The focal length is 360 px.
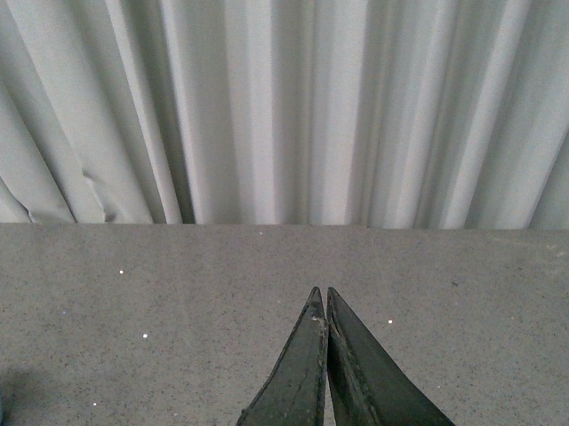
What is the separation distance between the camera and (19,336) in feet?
1.470

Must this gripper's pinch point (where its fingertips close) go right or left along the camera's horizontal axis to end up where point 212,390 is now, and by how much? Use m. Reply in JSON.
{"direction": "left", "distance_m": 0.087}

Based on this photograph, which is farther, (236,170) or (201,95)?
(236,170)

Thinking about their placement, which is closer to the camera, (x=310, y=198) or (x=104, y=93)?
(x=104, y=93)

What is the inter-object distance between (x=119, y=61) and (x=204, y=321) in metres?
0.418

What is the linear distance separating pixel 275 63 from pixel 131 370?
0.461m

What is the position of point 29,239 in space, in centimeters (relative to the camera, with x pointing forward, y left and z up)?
(63.6, 46.3, -4.0)

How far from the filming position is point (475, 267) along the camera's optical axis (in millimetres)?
552

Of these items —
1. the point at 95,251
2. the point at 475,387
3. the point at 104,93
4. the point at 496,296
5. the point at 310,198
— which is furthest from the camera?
the point at 310,198

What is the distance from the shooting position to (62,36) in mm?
499

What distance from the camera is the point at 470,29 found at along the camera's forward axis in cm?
52.0

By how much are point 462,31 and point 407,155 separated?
0.198 metres

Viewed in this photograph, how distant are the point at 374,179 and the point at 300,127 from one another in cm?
17.1

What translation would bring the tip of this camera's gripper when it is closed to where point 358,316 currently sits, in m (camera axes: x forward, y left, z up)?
(0.368, -0.090, -0.109)

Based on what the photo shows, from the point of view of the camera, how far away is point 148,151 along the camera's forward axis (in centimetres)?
60.1

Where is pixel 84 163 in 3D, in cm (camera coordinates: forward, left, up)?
(62.1, 35.5, 9.5)

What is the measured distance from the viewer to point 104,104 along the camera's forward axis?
1.864 ft

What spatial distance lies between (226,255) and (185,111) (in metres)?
0.244

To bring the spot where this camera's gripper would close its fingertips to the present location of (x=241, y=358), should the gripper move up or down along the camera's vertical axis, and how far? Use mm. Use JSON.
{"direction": "down", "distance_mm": 143}

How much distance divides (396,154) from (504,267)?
0.251 m

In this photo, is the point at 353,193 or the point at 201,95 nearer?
the point at 201,95

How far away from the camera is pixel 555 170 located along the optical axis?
60.3 cm

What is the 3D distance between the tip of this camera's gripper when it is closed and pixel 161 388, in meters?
0.357

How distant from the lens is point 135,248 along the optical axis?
610 mm

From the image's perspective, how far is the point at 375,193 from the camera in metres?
0.677

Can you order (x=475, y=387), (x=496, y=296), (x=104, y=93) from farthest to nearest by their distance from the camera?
(x=104, y=93) → (x=496, y=296) → (x=475, y=387)

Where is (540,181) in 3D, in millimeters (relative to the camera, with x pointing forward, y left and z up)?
(596, -434, 61)
